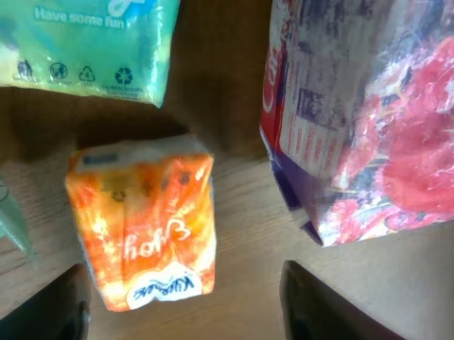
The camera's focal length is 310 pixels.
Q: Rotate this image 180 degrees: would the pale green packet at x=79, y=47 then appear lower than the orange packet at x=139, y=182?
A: yes
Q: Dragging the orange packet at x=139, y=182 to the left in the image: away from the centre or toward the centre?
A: away from the centre
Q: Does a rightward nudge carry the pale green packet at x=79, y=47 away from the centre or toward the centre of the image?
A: toward the centre
